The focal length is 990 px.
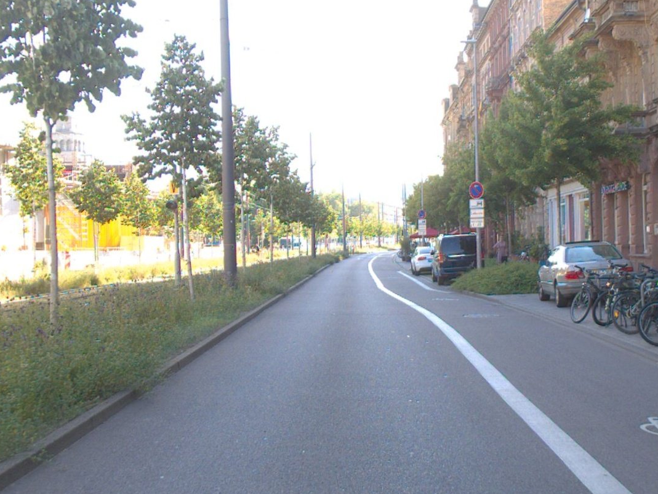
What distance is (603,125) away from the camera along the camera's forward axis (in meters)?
31.2

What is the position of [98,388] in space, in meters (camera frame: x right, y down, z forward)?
(-2.11, 1.24, 9.23)

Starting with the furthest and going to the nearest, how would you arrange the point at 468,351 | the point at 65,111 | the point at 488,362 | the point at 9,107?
the point at 468,351 → the point at 488,362 → the point at 9,107 → the point at 65,111

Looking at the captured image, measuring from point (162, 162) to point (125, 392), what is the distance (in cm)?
1231

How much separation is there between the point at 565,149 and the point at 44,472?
80.1 ft

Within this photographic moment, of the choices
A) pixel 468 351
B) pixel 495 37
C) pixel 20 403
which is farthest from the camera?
pixel 495 37

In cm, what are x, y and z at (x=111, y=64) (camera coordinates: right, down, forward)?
(-259, -207, 1198)

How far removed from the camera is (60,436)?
780 cm

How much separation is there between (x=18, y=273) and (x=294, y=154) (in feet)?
40.9

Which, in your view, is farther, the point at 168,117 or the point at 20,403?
the point at 168,117

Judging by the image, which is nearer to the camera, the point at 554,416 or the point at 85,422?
the point at 85,422

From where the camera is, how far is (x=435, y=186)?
61.2 m

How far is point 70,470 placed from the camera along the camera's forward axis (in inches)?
275

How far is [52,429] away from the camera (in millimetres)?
8116

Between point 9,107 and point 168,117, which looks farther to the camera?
point 168,117

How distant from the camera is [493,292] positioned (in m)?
30.2

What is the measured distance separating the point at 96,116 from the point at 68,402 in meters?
4.10

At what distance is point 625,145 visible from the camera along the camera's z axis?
2942 centimetres

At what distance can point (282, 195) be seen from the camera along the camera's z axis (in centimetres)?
4205

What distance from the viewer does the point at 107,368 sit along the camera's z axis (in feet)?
31.4

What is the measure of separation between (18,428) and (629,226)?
1433 inches

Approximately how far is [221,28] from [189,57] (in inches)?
194

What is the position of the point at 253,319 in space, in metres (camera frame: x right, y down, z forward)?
(-1.56, 1.42, 20.63)
